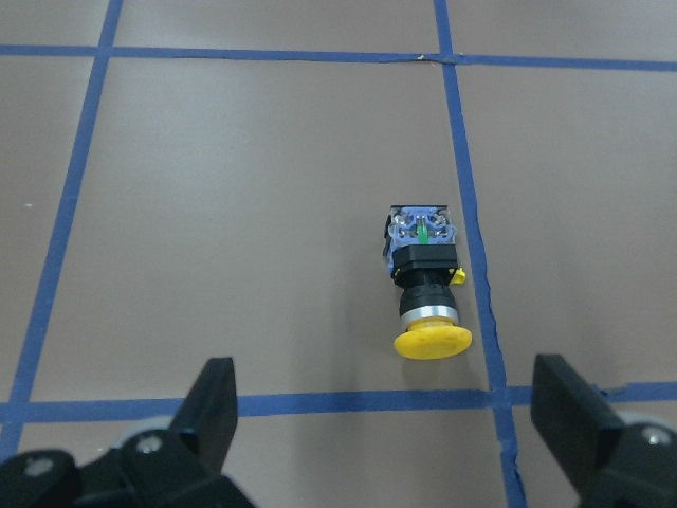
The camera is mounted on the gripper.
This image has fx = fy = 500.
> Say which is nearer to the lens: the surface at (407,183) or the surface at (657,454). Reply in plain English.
The surface at (657,454) is closest.
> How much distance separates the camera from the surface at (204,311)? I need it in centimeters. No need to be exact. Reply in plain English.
The camera is 27 cm from the surface at (204,311).
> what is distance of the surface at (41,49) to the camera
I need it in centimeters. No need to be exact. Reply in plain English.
Roughly 34 cm.
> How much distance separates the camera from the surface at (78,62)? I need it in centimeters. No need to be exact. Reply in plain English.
Approximately 34 cm.
